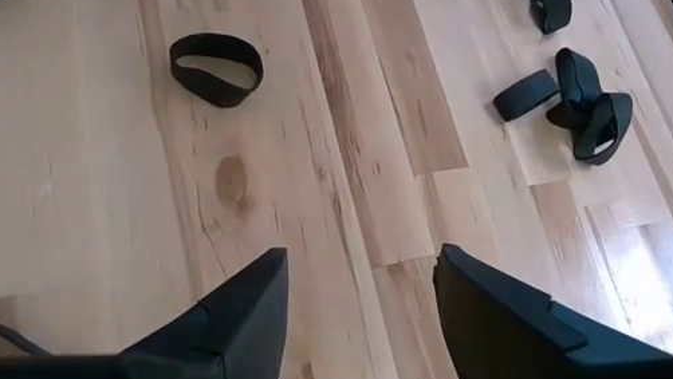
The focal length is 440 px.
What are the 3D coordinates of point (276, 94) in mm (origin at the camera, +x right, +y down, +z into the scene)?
(-35, -55, 252)

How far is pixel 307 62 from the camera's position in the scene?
0.874ft

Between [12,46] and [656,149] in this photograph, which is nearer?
[12,46]

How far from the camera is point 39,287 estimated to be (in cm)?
18.1

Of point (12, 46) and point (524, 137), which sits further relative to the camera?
point (524, 137)

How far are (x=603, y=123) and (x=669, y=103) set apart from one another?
134mm

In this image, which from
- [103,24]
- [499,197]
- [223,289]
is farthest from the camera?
[499,197]

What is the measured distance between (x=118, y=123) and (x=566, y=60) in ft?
1.052

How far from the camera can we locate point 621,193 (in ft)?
1.084

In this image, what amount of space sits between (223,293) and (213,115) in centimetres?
17.5

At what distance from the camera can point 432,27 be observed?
31.5 cm

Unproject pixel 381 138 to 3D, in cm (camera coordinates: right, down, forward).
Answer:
(2.7, -3.1, 26.8)

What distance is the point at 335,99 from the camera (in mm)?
265

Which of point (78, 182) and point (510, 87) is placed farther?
point (510, 87)

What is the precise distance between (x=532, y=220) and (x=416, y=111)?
106mm

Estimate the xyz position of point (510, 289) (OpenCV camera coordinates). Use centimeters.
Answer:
(3.2, 1.8, 8.0)

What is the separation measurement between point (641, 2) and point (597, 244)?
0.910 ft

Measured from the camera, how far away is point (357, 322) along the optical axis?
227mm

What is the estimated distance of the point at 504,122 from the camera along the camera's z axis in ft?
1.019

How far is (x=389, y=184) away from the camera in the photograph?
26.0cm

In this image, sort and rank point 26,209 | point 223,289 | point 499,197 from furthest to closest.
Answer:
point 499,197
point 26,209
point 223,289

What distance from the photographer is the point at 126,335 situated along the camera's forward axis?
187 mm
